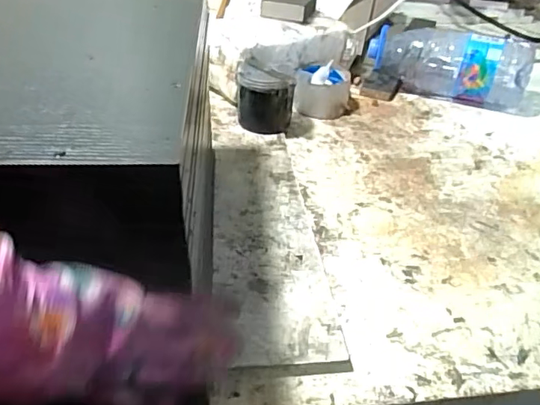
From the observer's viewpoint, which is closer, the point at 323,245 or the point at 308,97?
the point at 323,245

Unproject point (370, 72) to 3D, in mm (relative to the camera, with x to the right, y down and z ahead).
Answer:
(175, -227, 931)

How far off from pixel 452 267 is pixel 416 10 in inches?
33.02

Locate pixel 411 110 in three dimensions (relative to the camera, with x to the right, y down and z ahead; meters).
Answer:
(0.227, -0.147, 0.855)

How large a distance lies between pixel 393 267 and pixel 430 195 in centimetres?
15.2

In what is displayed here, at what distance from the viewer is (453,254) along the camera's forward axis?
57.3 cm

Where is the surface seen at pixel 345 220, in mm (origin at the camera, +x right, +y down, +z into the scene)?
(88, 21, 615)

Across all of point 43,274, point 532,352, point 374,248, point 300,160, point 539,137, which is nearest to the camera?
point 43,274

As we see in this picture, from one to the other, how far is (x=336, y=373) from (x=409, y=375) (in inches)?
2.42

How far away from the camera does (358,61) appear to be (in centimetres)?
94.8

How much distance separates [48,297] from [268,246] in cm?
31.7

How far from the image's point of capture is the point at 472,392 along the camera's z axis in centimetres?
43.2

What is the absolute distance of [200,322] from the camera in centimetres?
30.3

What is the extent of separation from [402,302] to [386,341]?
56 millimetres

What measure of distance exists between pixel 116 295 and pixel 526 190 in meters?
0.577

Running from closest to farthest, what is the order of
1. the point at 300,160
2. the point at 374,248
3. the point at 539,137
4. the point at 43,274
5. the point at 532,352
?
the point at 43,274 → the point at 532,352 → the point at 374,248 → the point at 300,160 → the point at 539,137

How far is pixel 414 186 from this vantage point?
675 mm

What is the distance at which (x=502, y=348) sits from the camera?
0.469 meters

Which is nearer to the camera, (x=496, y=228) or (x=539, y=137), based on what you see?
(x=496, y=228)

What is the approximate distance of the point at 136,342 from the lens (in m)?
0.278

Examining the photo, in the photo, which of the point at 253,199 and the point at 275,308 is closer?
the point at 275,308

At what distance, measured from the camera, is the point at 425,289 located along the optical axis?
1.731 feet

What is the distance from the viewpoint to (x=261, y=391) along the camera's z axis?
424 mm
